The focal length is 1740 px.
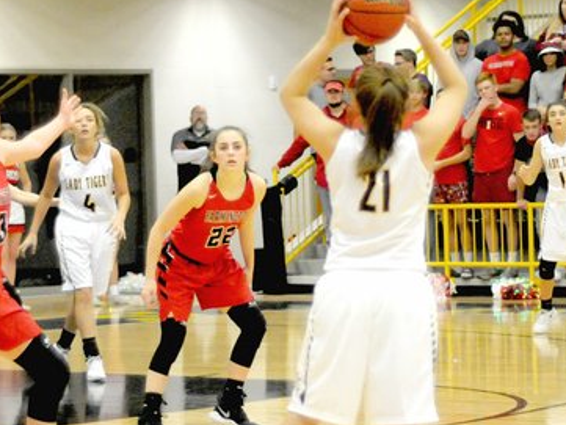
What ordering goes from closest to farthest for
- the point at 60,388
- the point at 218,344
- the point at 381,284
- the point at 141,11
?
1. the point at 381,284
2. the point at 60,388
3. the point at 218,344
4. the point at 141,11

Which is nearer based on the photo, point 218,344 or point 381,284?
point 381,284

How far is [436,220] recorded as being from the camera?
19869mm

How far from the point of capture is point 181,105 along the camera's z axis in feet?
74.3

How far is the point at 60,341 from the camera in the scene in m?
13.2

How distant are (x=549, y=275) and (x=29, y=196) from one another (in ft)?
15.3

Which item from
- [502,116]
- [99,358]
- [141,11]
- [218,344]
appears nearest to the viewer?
[99,358]

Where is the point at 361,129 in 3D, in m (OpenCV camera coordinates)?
(0.29, -0.30, 6.42)

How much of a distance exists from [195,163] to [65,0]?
2.57 m

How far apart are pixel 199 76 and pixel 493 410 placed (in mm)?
12829

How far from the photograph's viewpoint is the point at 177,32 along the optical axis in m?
22.6

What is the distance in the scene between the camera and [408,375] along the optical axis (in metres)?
6.28

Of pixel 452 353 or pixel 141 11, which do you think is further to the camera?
pixel 141 11

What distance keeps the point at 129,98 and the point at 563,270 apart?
6118 mm

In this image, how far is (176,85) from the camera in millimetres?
22548

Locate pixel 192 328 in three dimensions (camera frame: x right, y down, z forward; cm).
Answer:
(-86, 110, 1643)

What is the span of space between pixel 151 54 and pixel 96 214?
9.37 m

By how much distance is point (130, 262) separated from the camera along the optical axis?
73.5 feet

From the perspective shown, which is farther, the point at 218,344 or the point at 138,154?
the point at 138,154

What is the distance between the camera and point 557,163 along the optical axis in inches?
603

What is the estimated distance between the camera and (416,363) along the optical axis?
6298 millimetres

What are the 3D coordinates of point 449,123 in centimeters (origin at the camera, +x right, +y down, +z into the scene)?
(60, -33, 642)

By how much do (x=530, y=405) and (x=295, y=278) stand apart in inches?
401
